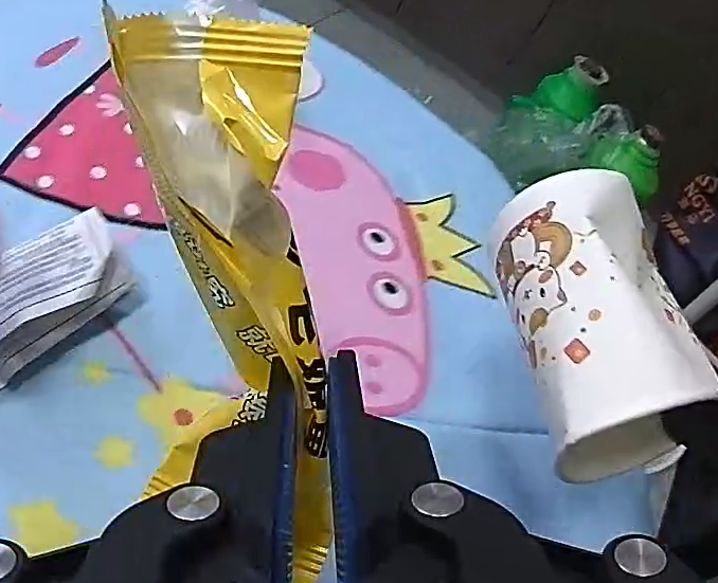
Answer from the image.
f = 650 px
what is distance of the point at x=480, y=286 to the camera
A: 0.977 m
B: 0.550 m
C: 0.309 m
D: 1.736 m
C: 0.309 m

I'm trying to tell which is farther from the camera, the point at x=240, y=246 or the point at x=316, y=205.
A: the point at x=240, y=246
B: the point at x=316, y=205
B: the point at x=316, y=205

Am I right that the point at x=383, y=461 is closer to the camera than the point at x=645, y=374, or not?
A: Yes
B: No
A: Yes

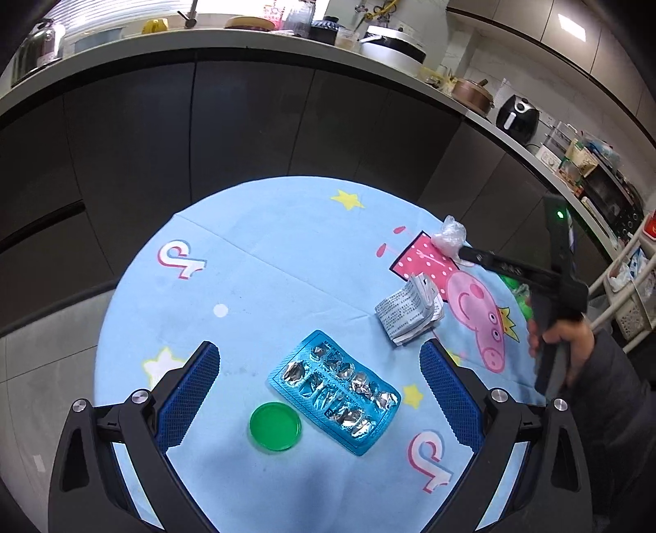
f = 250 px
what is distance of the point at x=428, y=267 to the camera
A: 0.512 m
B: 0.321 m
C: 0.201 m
B: 0.321 m

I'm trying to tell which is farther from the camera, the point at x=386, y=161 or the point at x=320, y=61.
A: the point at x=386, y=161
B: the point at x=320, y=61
A: the point at x=386, y=161

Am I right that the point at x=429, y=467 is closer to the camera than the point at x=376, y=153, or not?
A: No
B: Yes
B: Yes

